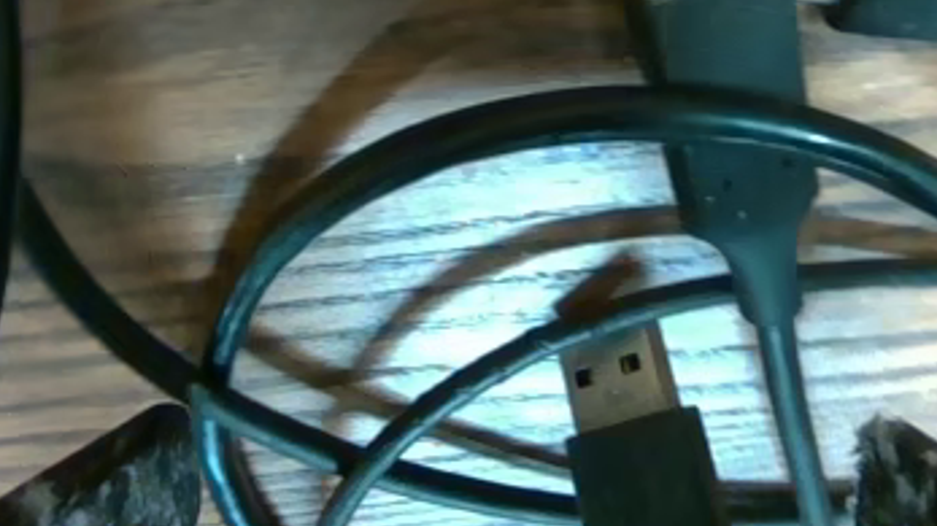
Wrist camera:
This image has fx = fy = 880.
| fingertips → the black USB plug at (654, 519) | 1.4cm |
